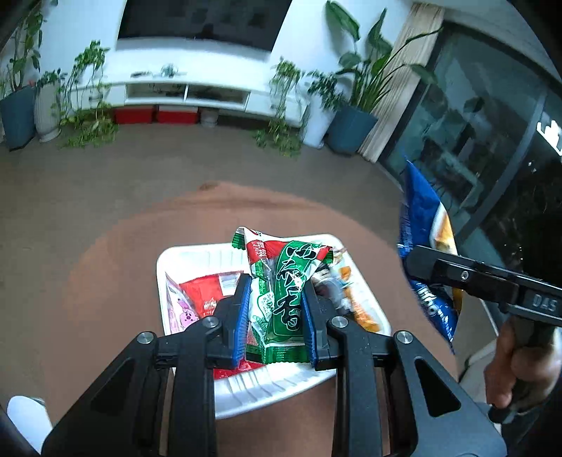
The white tray at (189, 256) vs the spot at pixel (263, 320), which is nearer the lens? Reply in plain English.
From the camera's viewpoint, the closer of the white tray at (189, 256) and the spot at pixel (263, 320) is the spot at pixel (263, 320).
So how far away from us is the blue packet at (419, 210) in this picture? Reply in plain English.
Relative to the camera, the blue packet at (419, 210) sits at a depth of 12.0 centimeters.
Okay, the round brown table at (116, 253) versus the white TV cabinet at (189, 93): which one's closer to the camera? Reply in plain English.
Out of the round brown table at (116, 253) and the white TV cabinet at (189, 93), closest to the camera is the round brown table.
Compute the depth of the spot at pixel (262, 391) in camera coordinates. Reply in plain English.
Seen from the camera, the spot at pixel (262, 391) lies at a depth of 16.5 centimeters.
What depth does the camera see the spot at pixel (287, 318) at? Reply in plain English.
The z-distance from the camera to the spot at pixel (287, 318) is 10.5 centimeters.
The spot at pixel (378, 91) or the spot at pixel (221, 196): which one is nearer the camera? Reply in plain English.
Measured from the camera, the closer of the spot at pixel (378, 91) and the spot at pixel (221, 196) is the spot at pixel (221, 196).
Please compare the spot at pixel (170, 83) and the spot at pixel (197, 355) and say which is nearer to the camera. Reply in plain English.
Comparing the spot at pixel (170, 83) with the spot at pixel (197, 355), the nearer to the camera is the spot at pixel (197, 355).
